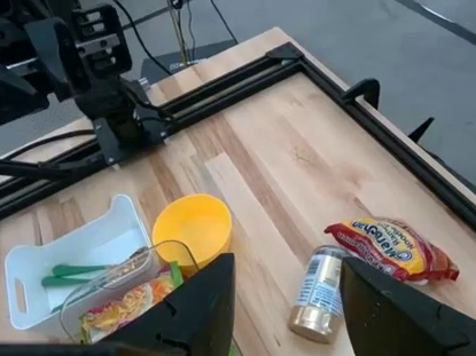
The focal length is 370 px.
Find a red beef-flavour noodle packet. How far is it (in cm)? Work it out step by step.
Pixel: (383, 240)
Endpoints: (350, 221), (446, 278)
Size in pixels = sqrt((446 - 350)^2 + (278 - 221)^2) = 112 px
Physical size: about 13.7 cm
Distance = focal length * physical size / size in pixels = 370 * 13.7 / 112 = 45.3 cm
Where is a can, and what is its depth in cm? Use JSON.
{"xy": [317, 315], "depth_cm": 43.1}
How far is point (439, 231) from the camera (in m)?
0.519
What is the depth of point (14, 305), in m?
0.489
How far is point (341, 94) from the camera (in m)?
0.693
